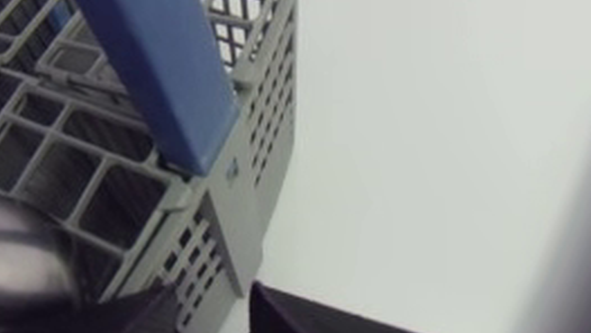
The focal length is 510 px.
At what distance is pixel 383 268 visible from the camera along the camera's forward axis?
0.724 feet

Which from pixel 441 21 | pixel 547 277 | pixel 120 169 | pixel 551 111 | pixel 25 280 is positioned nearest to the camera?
pixel 25 280

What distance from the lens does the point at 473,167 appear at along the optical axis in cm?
24.4

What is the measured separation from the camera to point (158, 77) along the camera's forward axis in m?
0.088

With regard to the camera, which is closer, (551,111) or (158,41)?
(158,41)

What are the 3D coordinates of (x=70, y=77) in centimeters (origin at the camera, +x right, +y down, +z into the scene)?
(-5.6, -2.3, 11.9)

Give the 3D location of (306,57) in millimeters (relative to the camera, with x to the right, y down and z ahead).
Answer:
(7, -60, 277)

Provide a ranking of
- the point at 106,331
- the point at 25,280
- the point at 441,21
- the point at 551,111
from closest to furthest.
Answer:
1. the point at 106,331
2. the point at 25,280
3. the point at 551,111
4. the point at 441,21

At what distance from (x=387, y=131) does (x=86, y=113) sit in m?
0.169

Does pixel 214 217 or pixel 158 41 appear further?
pixel 214 217

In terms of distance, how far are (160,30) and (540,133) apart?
0.231 m

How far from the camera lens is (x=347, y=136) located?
0.253 m

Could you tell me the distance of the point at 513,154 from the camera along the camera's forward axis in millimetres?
248

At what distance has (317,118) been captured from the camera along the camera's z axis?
258mm

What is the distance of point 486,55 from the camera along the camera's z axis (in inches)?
10.96

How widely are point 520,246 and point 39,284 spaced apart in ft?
0.682

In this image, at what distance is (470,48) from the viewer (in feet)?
0.921

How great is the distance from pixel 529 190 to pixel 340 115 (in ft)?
0.342

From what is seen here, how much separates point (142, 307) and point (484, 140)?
21.5 cm

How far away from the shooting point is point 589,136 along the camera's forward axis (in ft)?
0.832

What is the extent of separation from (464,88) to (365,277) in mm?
119

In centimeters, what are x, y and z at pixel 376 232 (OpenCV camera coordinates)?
(3.7, 3.0, 22.9)

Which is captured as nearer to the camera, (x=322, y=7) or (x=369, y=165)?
(x=369, y=165)
